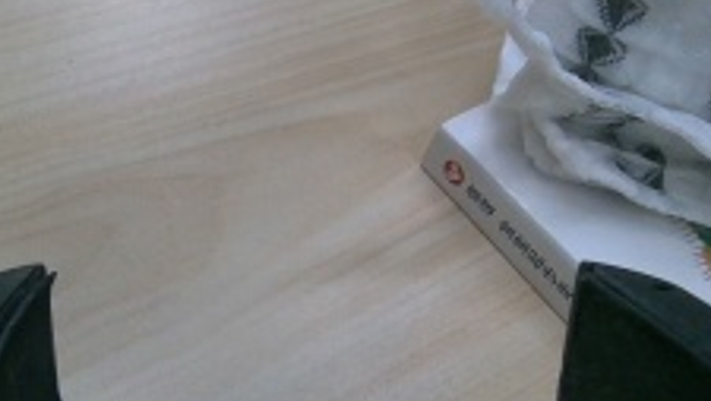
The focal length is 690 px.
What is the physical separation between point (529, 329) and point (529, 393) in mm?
15

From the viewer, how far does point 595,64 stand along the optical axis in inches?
6.65

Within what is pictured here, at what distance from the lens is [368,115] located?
0.191 metres

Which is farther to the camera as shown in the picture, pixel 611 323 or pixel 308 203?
pixel 308 203

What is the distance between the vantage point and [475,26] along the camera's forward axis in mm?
224

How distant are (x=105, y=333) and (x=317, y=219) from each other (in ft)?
0.187

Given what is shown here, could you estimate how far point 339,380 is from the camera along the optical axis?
0.467 feet

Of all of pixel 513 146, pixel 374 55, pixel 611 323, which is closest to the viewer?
pixel 611 323

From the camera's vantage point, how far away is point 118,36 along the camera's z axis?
18.7cm

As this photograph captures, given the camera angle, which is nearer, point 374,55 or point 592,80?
point 592,80

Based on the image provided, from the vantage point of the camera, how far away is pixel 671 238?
0.544ft

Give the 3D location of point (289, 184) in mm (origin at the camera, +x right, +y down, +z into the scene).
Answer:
(-17, -4, 170)

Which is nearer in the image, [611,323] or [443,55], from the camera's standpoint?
[611,323]

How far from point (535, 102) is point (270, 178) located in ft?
0.206

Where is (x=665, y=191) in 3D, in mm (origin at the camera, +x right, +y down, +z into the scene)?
(68, -2, 166)

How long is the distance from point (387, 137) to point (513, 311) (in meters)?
0.056

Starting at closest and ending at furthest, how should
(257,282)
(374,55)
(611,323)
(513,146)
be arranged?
(611,323), (257,282), (513,146), (374,55)

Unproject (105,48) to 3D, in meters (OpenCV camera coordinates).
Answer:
(-0.069, -0.042, 0.184)

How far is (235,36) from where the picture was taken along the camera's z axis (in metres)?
0.198

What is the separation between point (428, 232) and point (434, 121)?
3.8 cm

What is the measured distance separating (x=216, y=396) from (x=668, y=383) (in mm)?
83

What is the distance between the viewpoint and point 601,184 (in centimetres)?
16.5

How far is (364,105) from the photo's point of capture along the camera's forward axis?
192 mm
